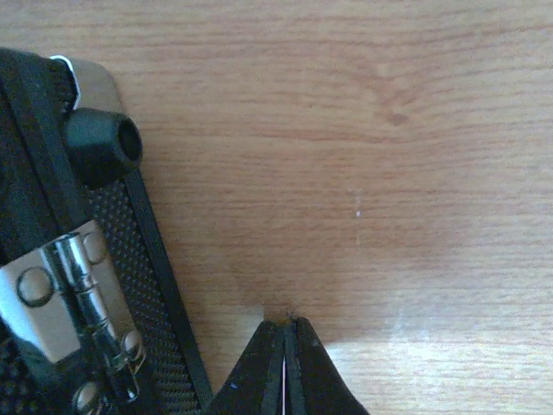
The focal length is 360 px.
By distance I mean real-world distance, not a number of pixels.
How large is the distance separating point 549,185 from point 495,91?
2.4 cm

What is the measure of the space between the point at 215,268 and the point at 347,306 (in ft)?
0.116

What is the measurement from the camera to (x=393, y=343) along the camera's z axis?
0.306 ft

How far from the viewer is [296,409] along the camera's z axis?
6.1 cm

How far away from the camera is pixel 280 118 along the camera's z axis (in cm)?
8.0

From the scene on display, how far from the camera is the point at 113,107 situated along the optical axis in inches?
3.13

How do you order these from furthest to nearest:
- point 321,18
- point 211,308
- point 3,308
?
1. point 211,308
2. point 321,18
3. point 3,308

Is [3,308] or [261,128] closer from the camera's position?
[3,308]

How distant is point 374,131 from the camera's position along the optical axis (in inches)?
3.08

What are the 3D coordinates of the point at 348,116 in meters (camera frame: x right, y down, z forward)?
(0.016, -0.020, 0.078)

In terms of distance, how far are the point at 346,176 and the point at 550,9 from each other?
0.049 meters

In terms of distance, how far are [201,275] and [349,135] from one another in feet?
0.170

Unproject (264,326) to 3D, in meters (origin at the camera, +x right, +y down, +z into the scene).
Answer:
(-0.003, 0.028, 0.085)

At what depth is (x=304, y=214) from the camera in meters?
0.086

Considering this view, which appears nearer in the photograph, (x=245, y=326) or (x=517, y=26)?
(x=517, y=26)

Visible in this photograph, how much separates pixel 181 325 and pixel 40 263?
0.043 metres

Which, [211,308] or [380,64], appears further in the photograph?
[211,308]

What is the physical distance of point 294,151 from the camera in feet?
0.269

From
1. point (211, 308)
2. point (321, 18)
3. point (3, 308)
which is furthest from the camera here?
point (211, 308)

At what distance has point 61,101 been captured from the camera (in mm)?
66

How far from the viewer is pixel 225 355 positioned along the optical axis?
0.102 m

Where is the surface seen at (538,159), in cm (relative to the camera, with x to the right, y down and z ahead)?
(5.6, -1.0, 7.5)

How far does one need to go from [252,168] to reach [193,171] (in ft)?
0.048
